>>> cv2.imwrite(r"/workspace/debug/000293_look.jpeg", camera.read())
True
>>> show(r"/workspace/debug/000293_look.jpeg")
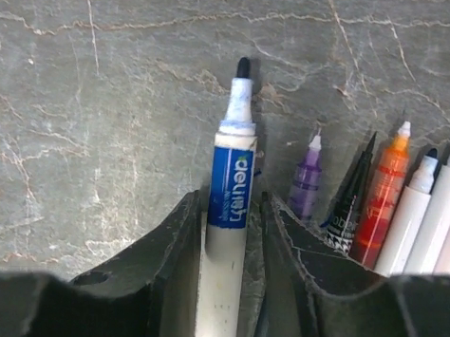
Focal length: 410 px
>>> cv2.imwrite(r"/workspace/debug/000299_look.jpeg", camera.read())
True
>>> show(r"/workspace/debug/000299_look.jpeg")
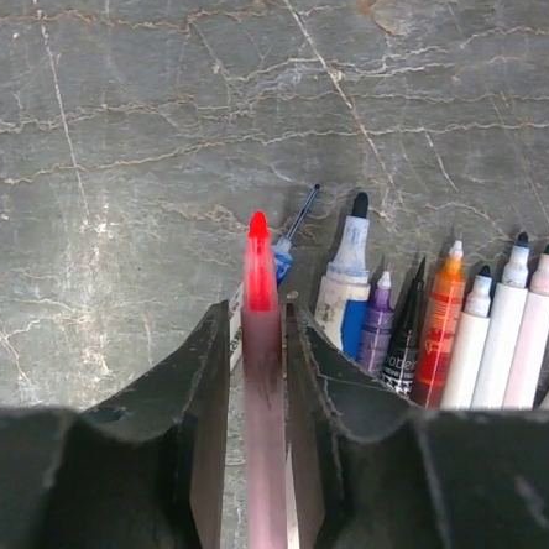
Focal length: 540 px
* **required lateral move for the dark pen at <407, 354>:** Right
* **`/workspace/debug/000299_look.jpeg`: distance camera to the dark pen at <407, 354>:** 0.17 m
